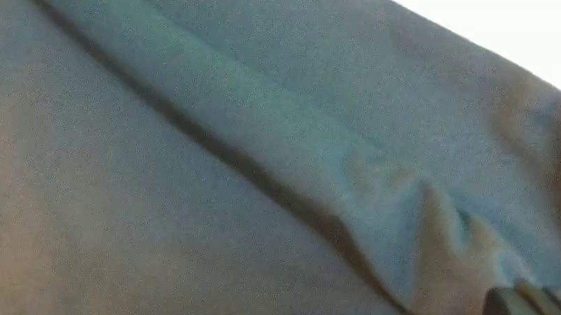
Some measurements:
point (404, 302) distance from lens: 171 mm
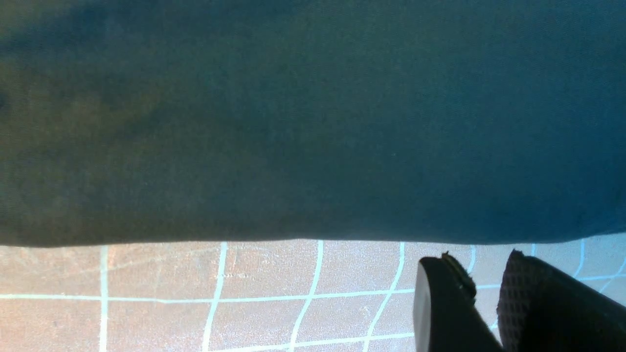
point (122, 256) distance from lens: 197 mm
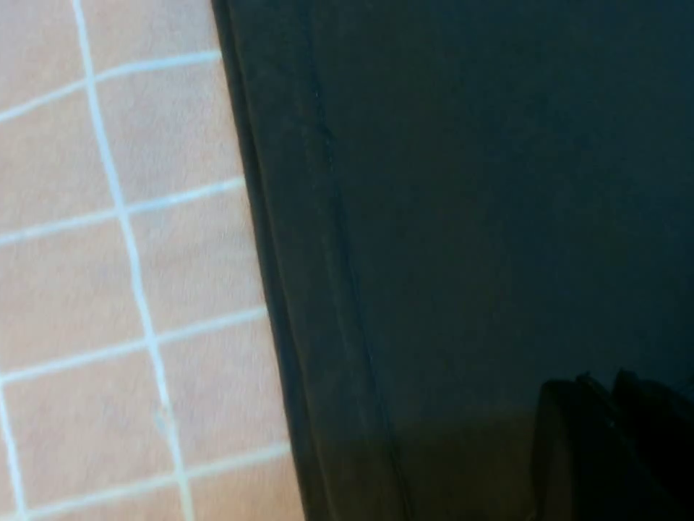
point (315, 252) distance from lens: 190 mm
